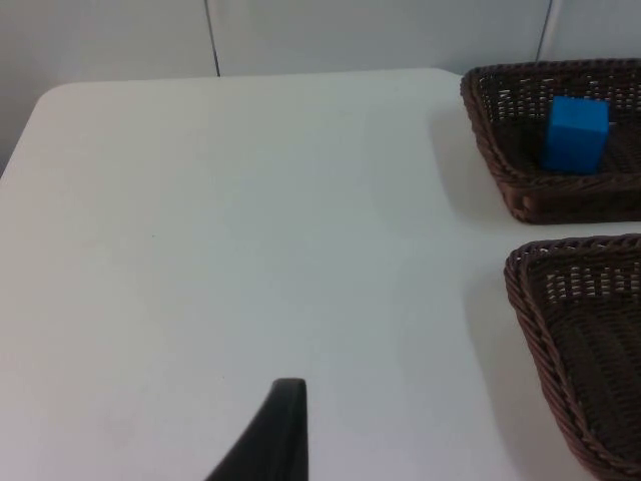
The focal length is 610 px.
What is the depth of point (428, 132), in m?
0.677
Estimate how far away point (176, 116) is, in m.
0.706
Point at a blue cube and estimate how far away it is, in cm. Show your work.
Location: (578, 133)
Edge pixels: (547, 131), (606, 139)
Span in the image = √((606 − 547)² + (139 − 131)²) = 60 px
True span ≈ 5.2 cm
Depth = focal length × true span / span in the image = 610 × 5.2 / 60 = 52.9 cm
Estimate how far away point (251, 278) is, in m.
0.535
